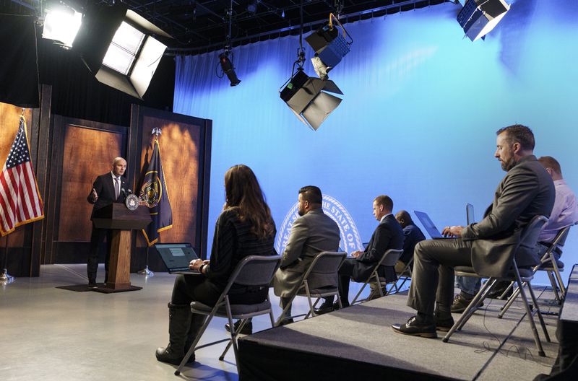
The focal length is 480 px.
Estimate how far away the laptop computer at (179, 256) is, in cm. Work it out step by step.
Edges: (154, 244), (197, 272)
Real size ≈ 32.8 cm
Apparent size = √((197 - 154)² + (272 - 244)²) = 51 px
Depth = focal length × real size / apparent size = 480 × 32.8 / 51 = 308.7 cm
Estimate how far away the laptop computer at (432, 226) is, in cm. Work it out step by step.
Edges: (416, 210), (439, 238)
Real size ≈ 32.0 cm
Apparent size = √((439 - 416)² + (238 - 210)²) = 36 px
Depth = focal length × real size / apparent size = 480 × 32.0 / 36 = 426.7 cm
